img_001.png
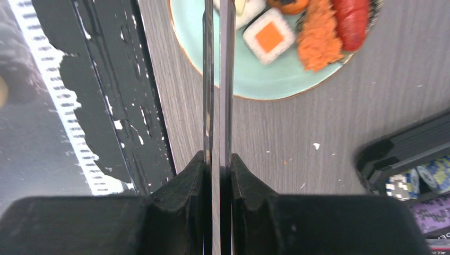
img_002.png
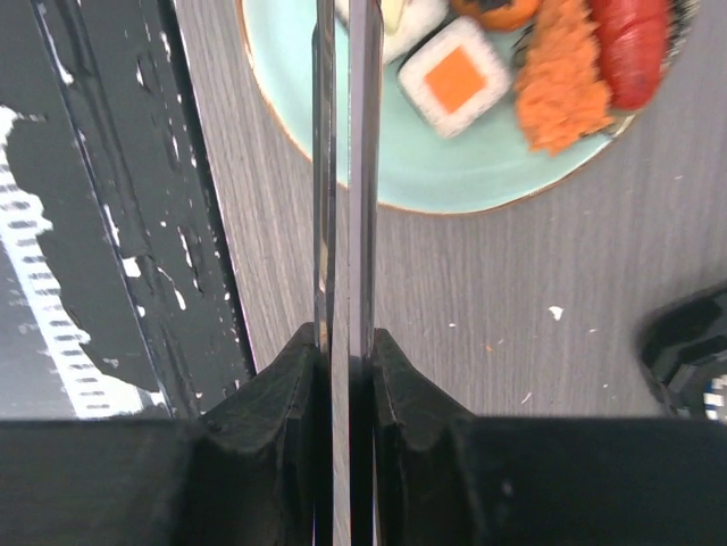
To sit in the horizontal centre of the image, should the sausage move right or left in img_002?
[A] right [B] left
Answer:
B
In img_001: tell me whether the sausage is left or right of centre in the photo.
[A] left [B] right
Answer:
B
